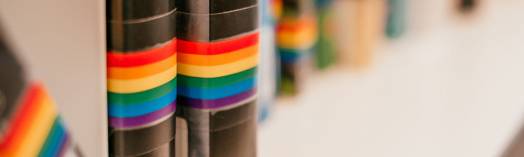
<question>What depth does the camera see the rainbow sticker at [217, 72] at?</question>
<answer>10.6 in.</answer>
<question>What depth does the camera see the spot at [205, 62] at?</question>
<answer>10.5 in.</answer>
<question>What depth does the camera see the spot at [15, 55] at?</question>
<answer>8.6 in.</answer>
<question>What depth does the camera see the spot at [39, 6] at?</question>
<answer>8.9 in.</answer>
